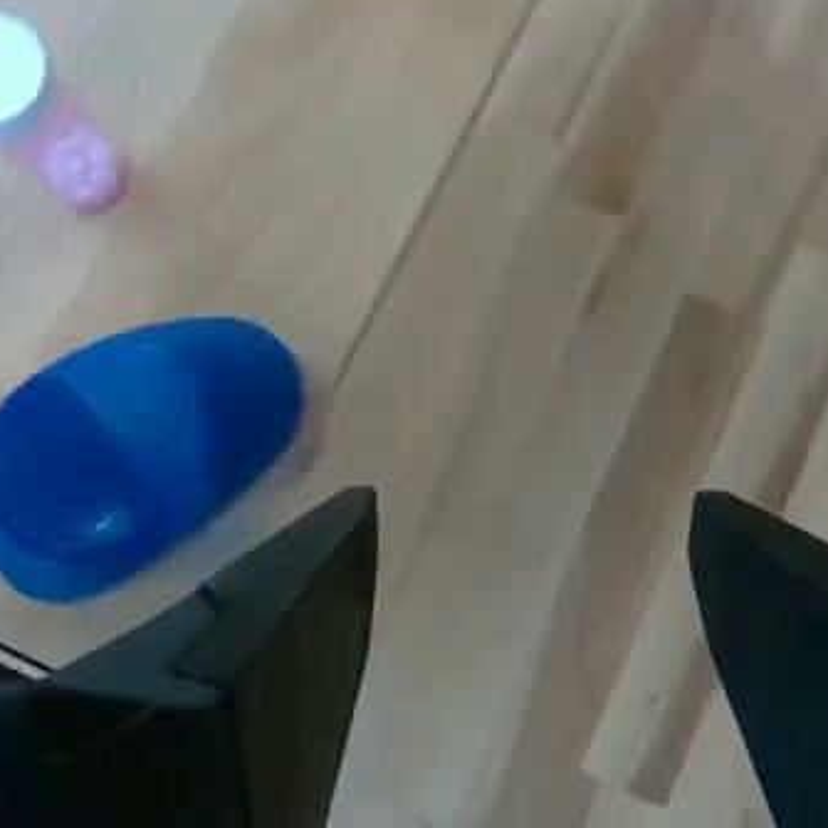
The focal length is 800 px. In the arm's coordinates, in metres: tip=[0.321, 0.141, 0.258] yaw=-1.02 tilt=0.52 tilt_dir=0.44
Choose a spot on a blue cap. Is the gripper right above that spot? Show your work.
Blue cap: at (139, 453)
Going straight down, the gripper lands at: (466, 527)
Error right in the image ≈ -0.070 m
Error up in the image ≈ 0.014 m
Image right, in the arm's axes = (cos(yaw), sin(yaw)) = (cos(-1.02), sin(-1.02)) = (0.523, -0.852)
Image up, in the arm's axes = (-sin(yaw), cos(yaw)) = (0.852, 0.523)
Move = error right · image right + error up · image up = -0.070 · (0.523, -0.852) + 0.014 · (0.852, 0.523) = (-0.025, 0.067) m
Target = tip + move = (0.321, 0.141) + (-0.025, 0.067) = (0.296, 0.208) m
Distance to move = √((-0.025)² + 0.067²) = 0.072 m
Lined up (within 0.02 m)? 0.072 ≥ 0.02, so no
